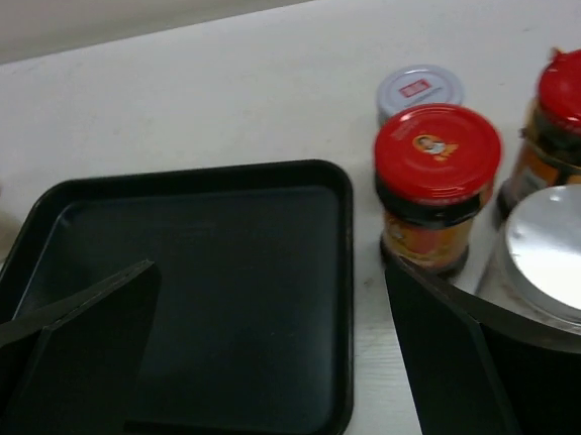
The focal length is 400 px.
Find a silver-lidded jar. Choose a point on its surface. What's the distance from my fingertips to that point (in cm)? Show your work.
Where the fingertips would meet: pixel (271, 267), depth ≈ 14.9 cm
Silver-lidded jar: pixel (551, 258), depth ≈ 15.4 cm
Ahead = object depth - fingertip depth = 15.4 - 14.9 = 0.5 cm
Right of the fingertips ≈ 10.9 cm
Down from the fingertips ≈ -0.3 cm
Distance = √(ahead² + right² + down²) = √(0.5² + 10.9² + (-0.3)²) = 10.9 cm
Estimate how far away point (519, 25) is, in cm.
43.6
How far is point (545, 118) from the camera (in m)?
0.215
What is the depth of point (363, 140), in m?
0.399
